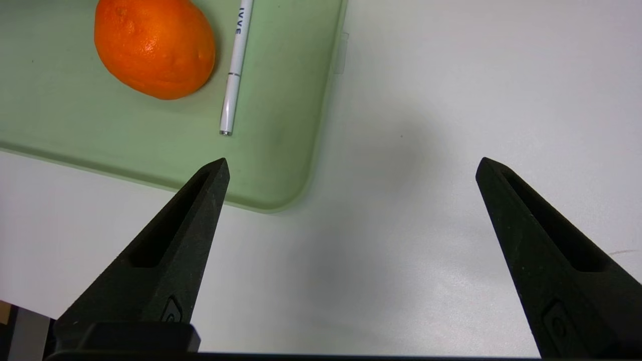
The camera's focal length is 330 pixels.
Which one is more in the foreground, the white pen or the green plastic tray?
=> the white pen
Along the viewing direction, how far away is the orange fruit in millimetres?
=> approximately 199 mm
